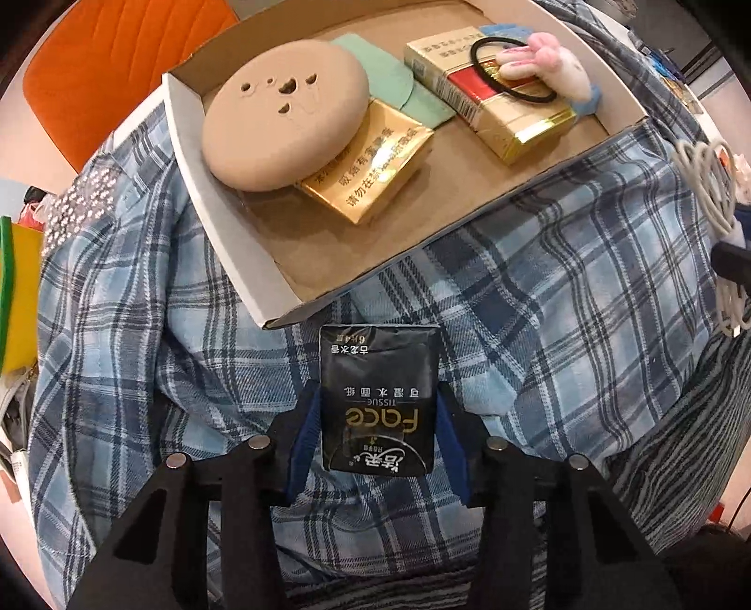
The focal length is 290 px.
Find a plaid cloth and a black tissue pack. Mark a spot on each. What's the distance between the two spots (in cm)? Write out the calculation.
Plaid cloth: pixel (572, 301), depth ~ 11.7 cm
Black tissue pack: pixel (379, 373), depth ~ 10.0 cm
Offset across the image ~ 9.9 cm
Depth offset = 11.7 - 10.0 = 1.7 cm
Straight-line distance = sqrt(offset across the image**2 + depth offset**2) = sqrt(9.9**2 + 1.7**2) = 10.0 cm
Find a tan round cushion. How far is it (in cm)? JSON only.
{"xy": [293, 106], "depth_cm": 8.6}
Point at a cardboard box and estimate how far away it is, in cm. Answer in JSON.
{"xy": [287, 255], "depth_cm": 12.6}
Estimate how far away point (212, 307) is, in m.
0.132
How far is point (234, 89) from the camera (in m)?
0.090
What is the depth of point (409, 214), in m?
0.122
